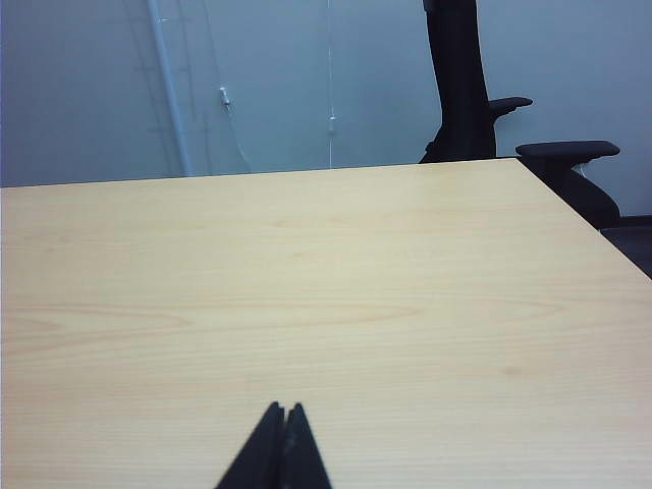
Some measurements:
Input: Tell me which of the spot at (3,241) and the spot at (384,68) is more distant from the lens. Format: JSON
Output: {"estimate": "spot at (384,68)"}
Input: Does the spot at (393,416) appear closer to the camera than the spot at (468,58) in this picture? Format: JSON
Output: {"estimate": true}
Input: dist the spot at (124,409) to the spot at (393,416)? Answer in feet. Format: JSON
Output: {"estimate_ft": 0.6}
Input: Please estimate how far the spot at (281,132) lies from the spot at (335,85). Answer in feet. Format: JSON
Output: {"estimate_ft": 1.1}
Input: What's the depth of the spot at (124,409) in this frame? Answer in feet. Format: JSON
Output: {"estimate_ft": 1.0}
